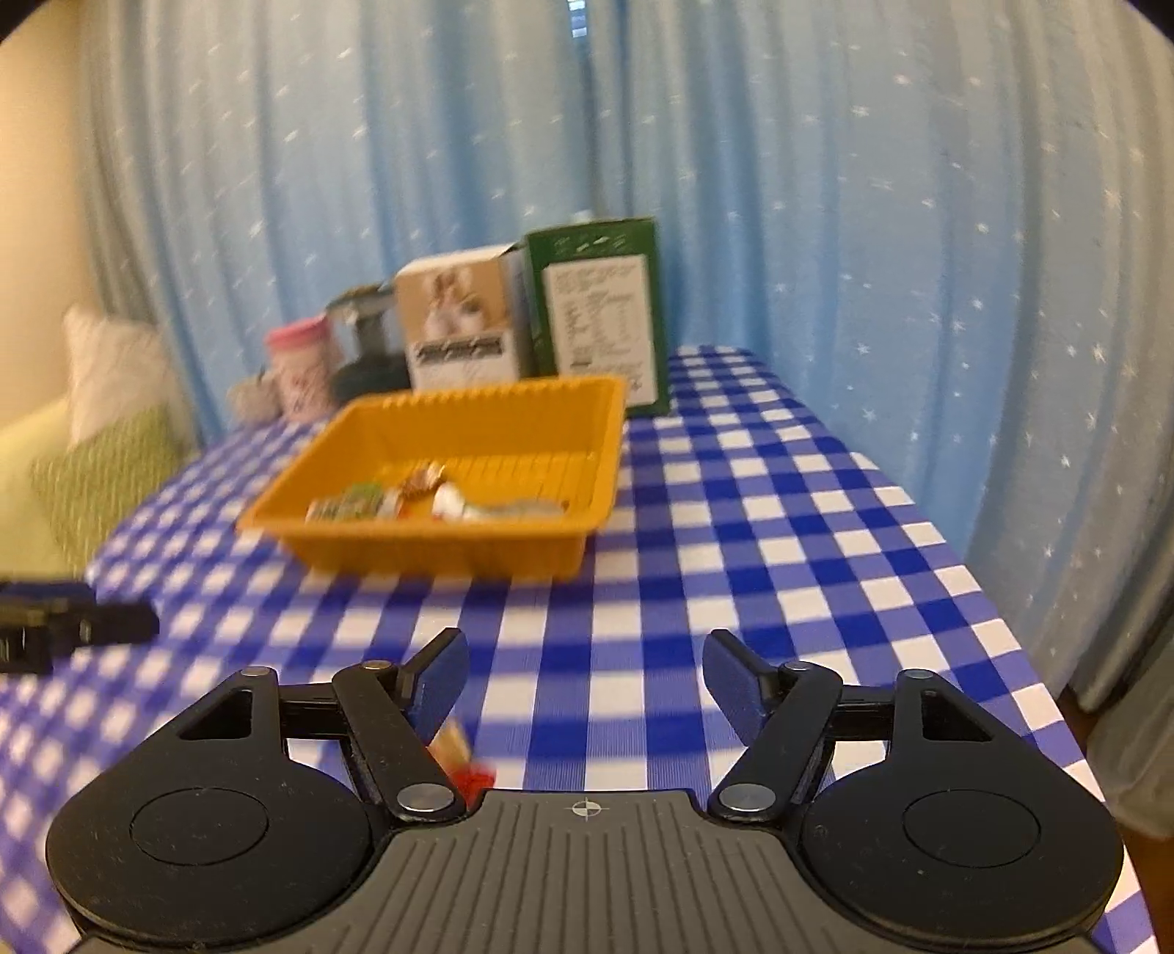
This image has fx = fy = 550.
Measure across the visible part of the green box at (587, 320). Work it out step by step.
Physical size ≈ 12.6 cm
Edges: (533, 325), (662, 314)
Apparent size = √((662 − 533)² + (325 − 314)²) = 129 px
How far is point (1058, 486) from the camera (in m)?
0.688
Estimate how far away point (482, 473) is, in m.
0.483
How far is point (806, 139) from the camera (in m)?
0.608
